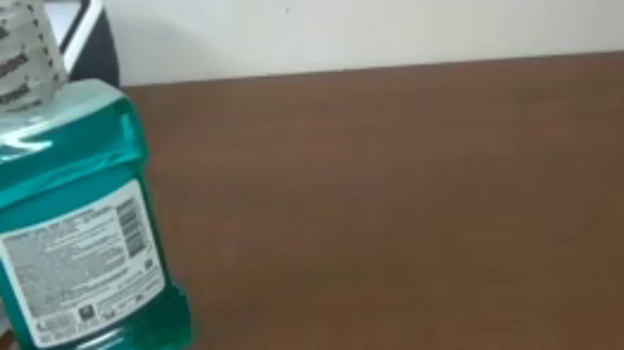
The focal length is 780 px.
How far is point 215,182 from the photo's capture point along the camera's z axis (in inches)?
19.60

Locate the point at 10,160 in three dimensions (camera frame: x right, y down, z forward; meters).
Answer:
(-0.107, -0.005, 0.279)

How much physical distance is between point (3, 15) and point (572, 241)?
11.48 inches

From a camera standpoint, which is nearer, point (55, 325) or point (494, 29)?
point (55, 325)

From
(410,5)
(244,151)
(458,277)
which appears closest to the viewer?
(458,277)

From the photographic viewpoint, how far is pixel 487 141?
50.3 cm

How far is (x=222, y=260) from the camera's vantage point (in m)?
0.424

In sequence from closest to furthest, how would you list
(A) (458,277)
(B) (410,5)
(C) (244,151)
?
(A) (458,277) → (C) (244,151) → (B) (410,5)

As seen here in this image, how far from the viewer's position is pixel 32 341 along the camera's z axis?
31.7 cm

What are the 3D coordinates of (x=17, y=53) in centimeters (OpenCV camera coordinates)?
(-10.0, -4.2, 26.6)

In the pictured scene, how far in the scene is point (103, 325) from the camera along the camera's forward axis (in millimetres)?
322

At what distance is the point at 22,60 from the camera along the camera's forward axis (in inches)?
10.55

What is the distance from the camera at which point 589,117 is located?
51.5 centimetres

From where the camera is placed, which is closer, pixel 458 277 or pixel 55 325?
pixel 55 325

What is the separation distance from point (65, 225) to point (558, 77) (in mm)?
403

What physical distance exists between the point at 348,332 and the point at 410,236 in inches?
3.19

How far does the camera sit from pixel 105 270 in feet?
1.026

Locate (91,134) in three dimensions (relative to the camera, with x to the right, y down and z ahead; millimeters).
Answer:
(-81, -15, 288)

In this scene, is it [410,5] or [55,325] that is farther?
[410,5]

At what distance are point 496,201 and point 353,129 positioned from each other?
132 mm

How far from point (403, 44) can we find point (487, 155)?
0.164 meters

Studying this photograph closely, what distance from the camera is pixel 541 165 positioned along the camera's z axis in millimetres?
468

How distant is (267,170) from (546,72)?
0.768ft
